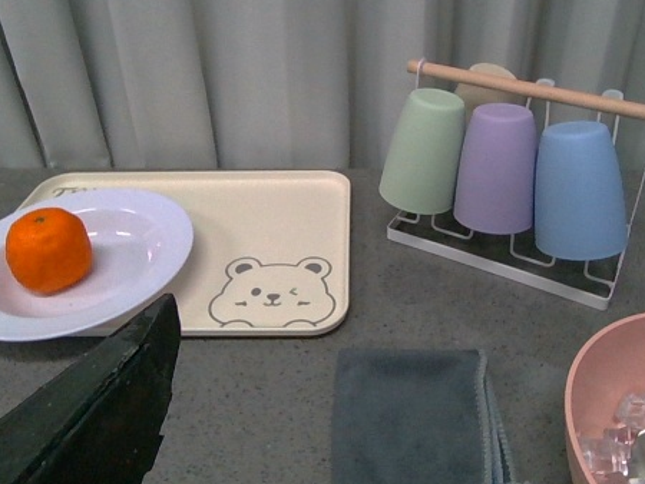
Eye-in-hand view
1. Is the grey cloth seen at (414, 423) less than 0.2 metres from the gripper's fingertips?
No
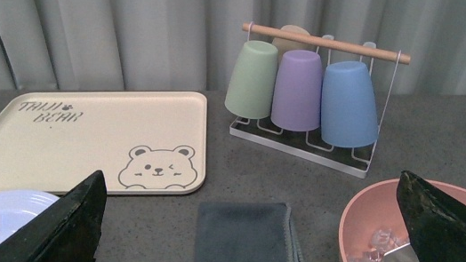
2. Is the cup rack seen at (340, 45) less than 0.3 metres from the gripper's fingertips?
No
